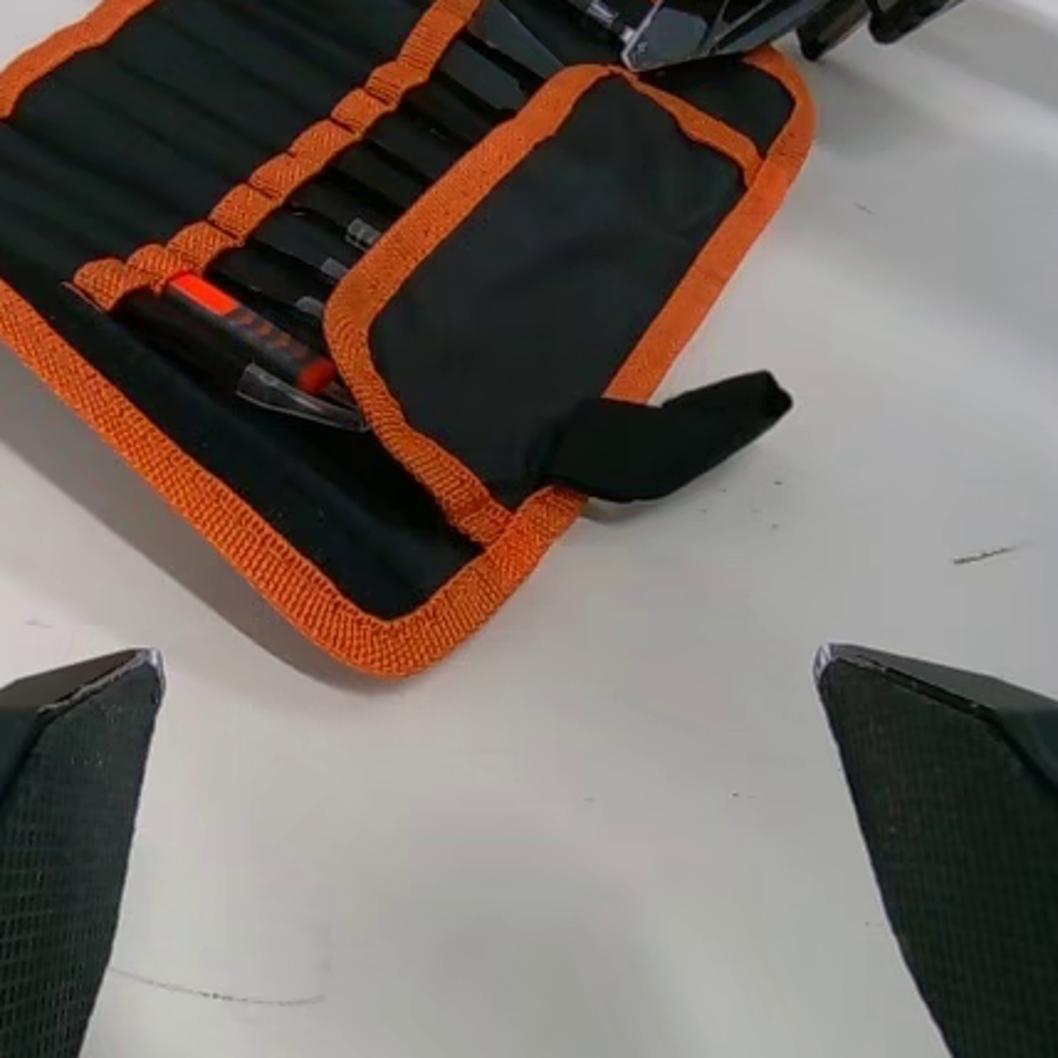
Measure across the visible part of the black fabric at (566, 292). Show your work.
Real span ≈ 4.4 cm
Endpoints: (469, 218), (634, 344)
Span in the image = √((634 - 469)² + (344 - 218)²) = 208 px
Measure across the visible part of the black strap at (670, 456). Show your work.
Real span ≈ 1.6 cm
Endpoints: (662, 405), (676, 488)
Span in the image = √((676 - 662)² + (488 - 405)²) = 84 px
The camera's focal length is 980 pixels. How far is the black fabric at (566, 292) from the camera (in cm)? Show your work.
Distance = focal length · real span / span in the image = 980 · 4.4 / 208 = 20.7 cm
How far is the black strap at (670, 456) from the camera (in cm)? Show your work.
Distance = focal length · real span / span in the image = 980 · 1.6 / 84 = 18.7 cm
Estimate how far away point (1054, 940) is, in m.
0.07
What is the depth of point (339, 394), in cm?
17.7
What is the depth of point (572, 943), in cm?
14.2
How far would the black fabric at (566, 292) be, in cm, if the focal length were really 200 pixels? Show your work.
Distance = focal length · real span / span in the image = 200 · 4.4 / 208 = 4.2 cm
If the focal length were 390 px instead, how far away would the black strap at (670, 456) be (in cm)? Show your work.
Distance = focal length · real span / span in the image = 390 · 1.6 / 84 = 7.4 cm
